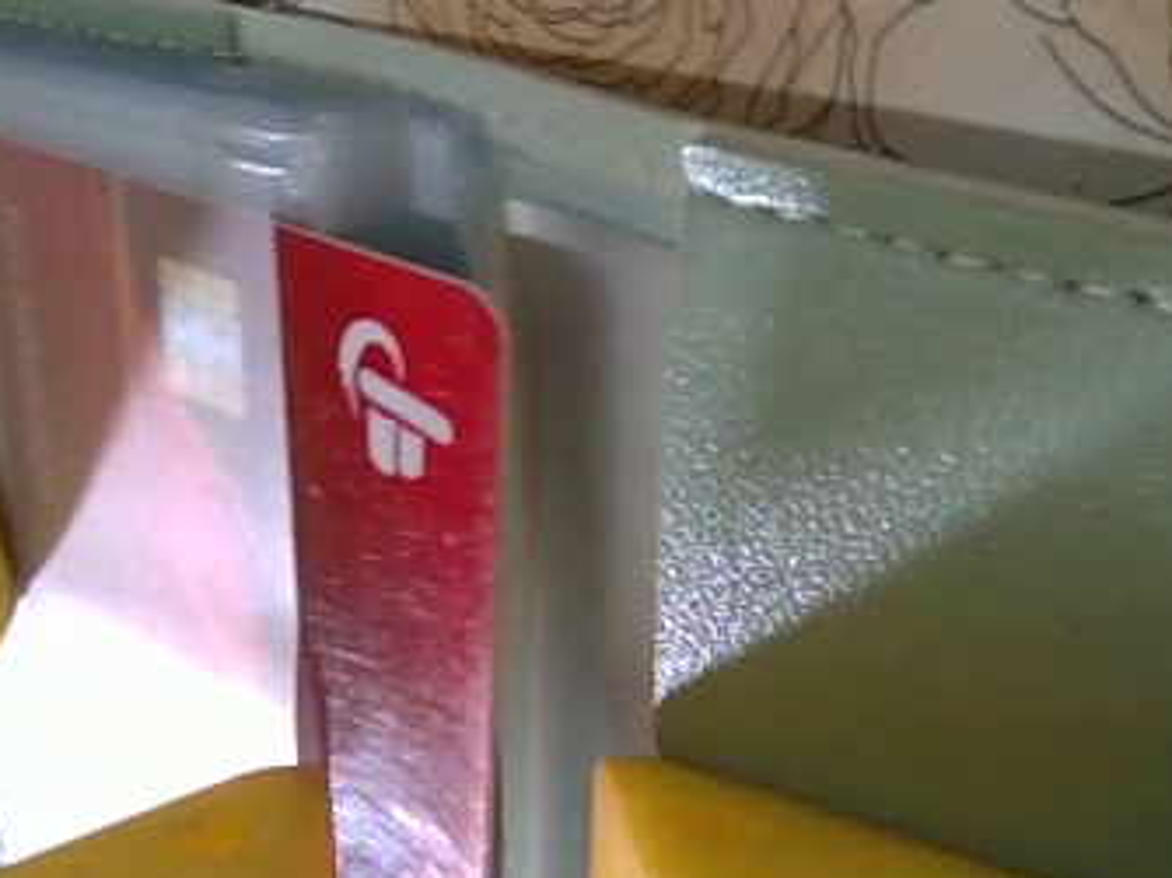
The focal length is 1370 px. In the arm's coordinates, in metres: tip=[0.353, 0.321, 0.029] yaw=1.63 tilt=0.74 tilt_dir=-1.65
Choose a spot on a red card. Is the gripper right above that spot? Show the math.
Red card: pixel (386, 624)
Spot straight below the gripper: (474, 819)
Offset right in the picture ≈ -0.006 m
Offset up in the picture ≈ 0.013 m
Picture right, in the arm's axes = (cos(yaw), sin(yaw)) = (cos(1.63), sin(1.63)) = (-0.059, 0.998)
Picture up, in the arm's axes = (-sin(yaw), cos(yaw)) = (-0.998, -0.059)
Move = offset right × picture right + offset up × picture up = -0.006 × (-0.059, 0.998) + 0.013 × (-0.998, -0.059) = (-0.013, -0.007) m
Target = tip + move = (0.353, 0.321) + (-0.013, -0.007) = (0.340, 0.314) m
Distance to move = √((-0.013)² + (-0.007)²) = 0.015 m
Lined up (within 0.02 m)? 0.015 < 0.02, so yes
